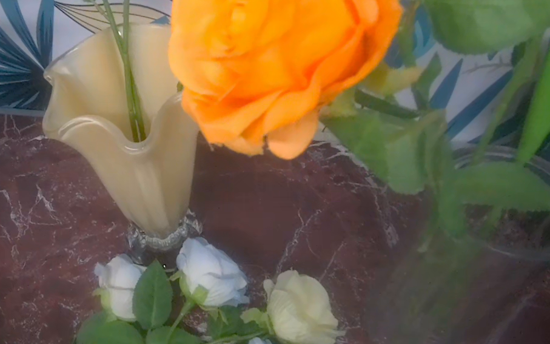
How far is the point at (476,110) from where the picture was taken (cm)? The point at (476,110) sits about 60.0 centimeters away.
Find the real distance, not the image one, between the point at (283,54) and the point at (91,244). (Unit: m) Around 0.429 meters, point to point.
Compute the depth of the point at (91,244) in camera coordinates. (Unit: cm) I'd estimate 46.3 centimeters.
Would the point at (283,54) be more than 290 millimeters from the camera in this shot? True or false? False
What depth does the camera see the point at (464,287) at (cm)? 31.7 centimeters from the camera.
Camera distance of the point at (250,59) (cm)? Somewhere near 11.8 centimeters.
